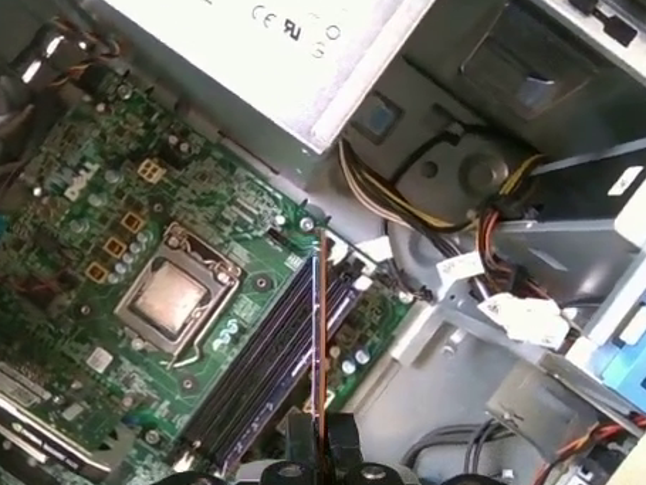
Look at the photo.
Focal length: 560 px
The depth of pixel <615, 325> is 7.5 inches.
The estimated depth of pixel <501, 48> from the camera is 7.7 inches.
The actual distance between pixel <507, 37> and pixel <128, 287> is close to 9.4 inches.
